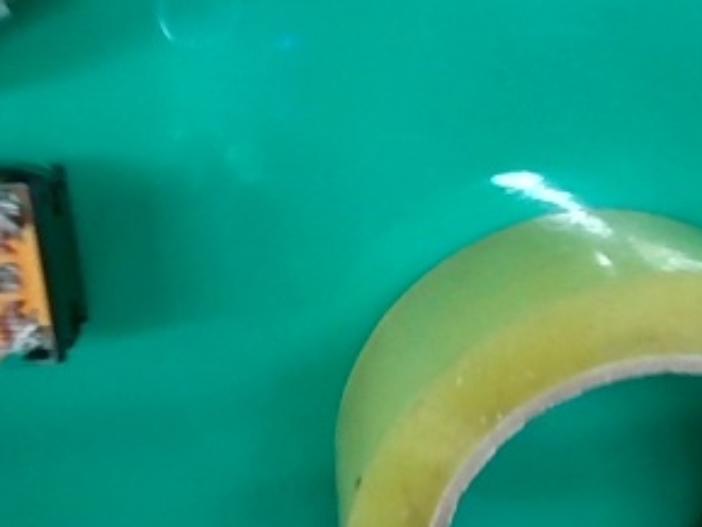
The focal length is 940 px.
Question: which is deeper the point at (363, 474) or the point at (336, 54)
Answer: The point at (336, 54).

Question: Find the real distance, not the image one, between the point at (103, 202) and the point at (336, 54). In mm, please. Roughly is fine.
Answer: 52 millimetres.

Question: How far is the point at (363, 474) from the point at (387, 299)? In mm, please. Roughly is fine.
Answer: 47 millimetres.

